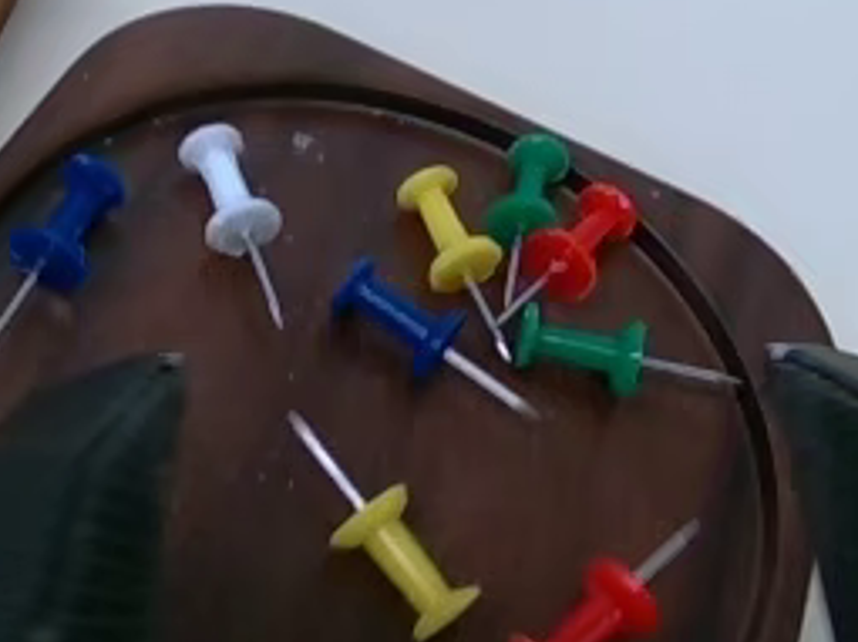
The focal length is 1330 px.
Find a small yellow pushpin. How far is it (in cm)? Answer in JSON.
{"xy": [378, 529], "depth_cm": 12.7}
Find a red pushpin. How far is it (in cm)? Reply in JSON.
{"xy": [617, 610], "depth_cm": 12.7}
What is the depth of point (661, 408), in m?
0.144
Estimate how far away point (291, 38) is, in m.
0.157
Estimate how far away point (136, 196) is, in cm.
14.2
